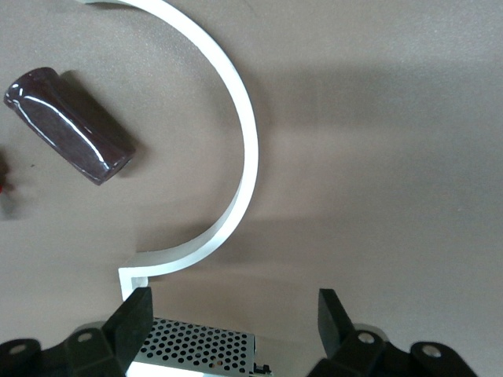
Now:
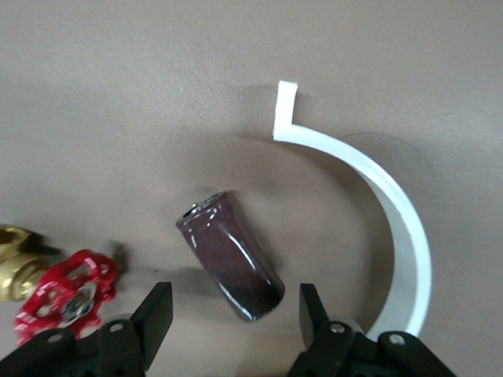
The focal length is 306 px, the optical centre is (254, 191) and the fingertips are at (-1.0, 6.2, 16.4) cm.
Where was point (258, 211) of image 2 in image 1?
[99, 85]
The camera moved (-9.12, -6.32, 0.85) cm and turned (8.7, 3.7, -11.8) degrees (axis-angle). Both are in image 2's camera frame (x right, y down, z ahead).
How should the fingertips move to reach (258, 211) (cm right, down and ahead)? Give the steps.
In image 1: (99, 85)
Lens distortion: small
Without the rotation = (99, 85) rotated by (-8.7, -3.7, 11.8) degrees = (102, 102)
Parallax in x = 102 - 258 = -156 px
Pixels from centre = 102 - 254 = -152 px
Depth = (focal length * move right - pixels from centre * move ahead) / parallax = (306 * (-9.12) - (-152) * 0.85) / (-156) = (-2790.72 - (-129.2)) / (-156) = -2661.52 / (-156) = 17.1 cm
Right of the camera = (x - centre x) * depth / focal length = (258 - 254) * 17.1 / 306 = 0.2 cm
Down from the camera = (y - centre y) * depth / focal length = (211 - 191) * 17.1 / 306 = 1.1 cm
Offset = (right, down, depth) - fingertips = (0.2, 1.1, 17.1) - (-1.0, 6.2, 16.4) = (1.2, -5.1, 0.7) cm
Is that point where the fingertips would close? no
